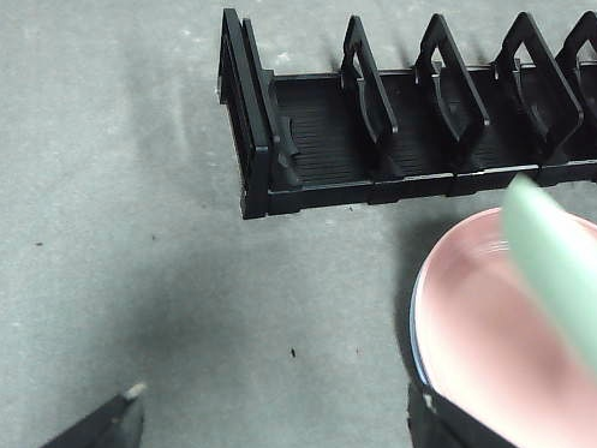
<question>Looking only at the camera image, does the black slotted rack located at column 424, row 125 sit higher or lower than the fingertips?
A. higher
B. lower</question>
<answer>A.</answer>
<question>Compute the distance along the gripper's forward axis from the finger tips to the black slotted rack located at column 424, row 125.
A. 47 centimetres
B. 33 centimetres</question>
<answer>B.</answer>
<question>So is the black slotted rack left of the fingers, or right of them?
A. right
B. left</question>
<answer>A.</answer>
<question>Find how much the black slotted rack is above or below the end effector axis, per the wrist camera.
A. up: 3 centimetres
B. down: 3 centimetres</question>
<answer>A.</answer>
